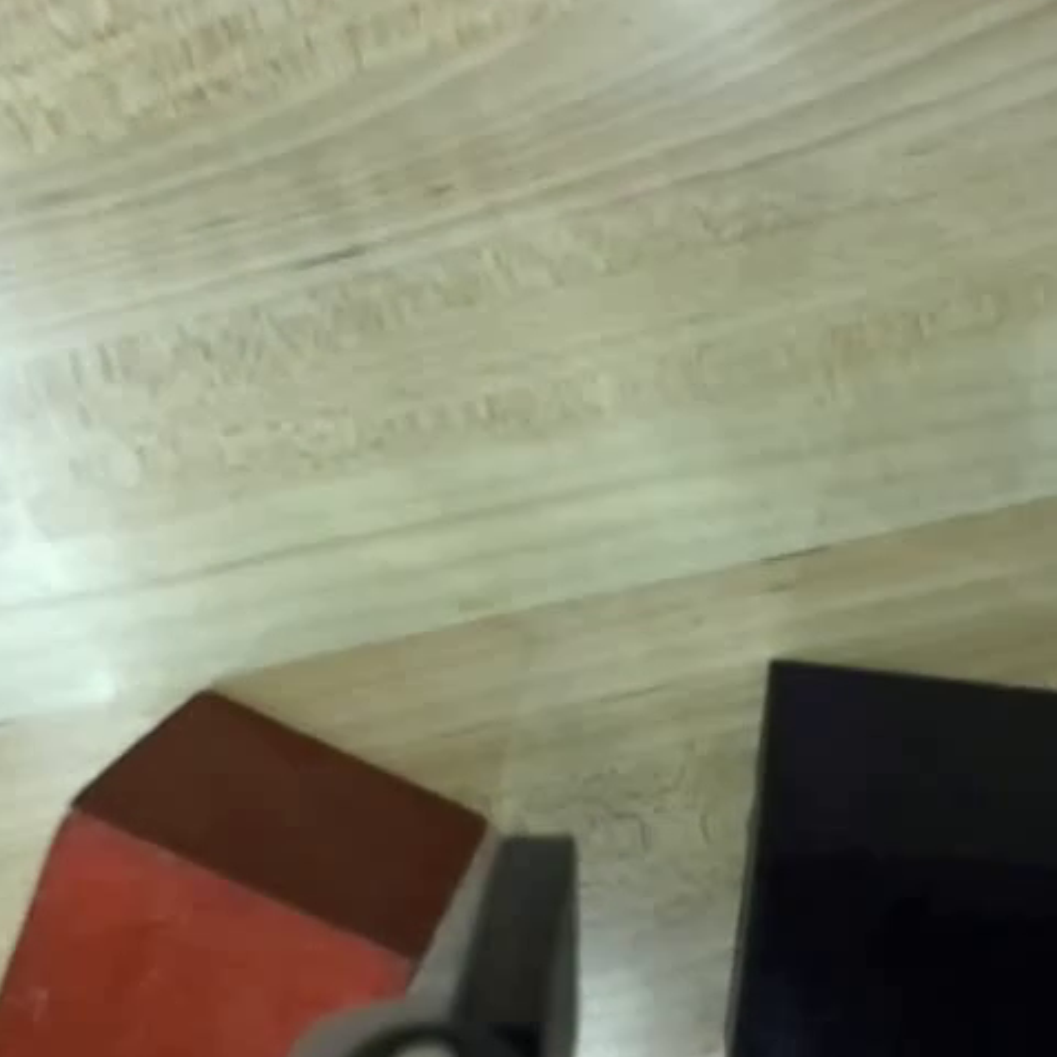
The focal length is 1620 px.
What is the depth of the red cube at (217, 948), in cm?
21.1
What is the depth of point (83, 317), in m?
0.237
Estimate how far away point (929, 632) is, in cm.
24.3
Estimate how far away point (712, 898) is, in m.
0.260
